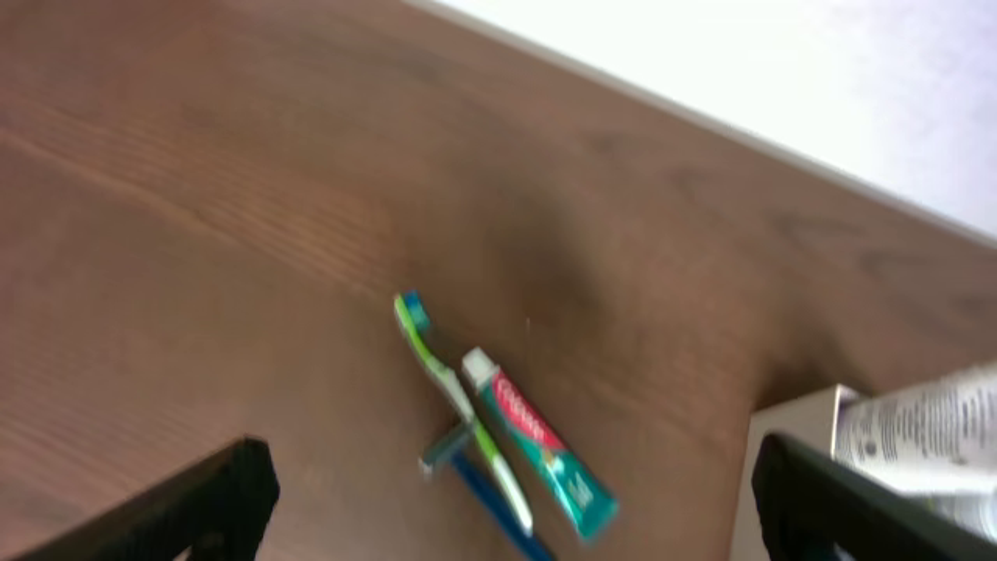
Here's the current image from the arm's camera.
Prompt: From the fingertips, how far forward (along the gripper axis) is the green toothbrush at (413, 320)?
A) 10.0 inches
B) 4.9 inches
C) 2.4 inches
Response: A

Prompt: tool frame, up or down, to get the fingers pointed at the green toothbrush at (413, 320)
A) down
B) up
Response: A

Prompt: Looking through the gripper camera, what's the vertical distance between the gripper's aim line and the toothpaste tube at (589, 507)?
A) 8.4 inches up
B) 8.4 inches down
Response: B

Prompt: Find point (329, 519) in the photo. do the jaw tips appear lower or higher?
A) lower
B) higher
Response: B

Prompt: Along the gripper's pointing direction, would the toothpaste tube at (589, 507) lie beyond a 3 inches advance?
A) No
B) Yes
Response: B

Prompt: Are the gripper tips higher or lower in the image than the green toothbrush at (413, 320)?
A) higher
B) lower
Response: B

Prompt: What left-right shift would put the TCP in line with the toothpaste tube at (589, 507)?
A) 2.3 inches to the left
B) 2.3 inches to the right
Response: B

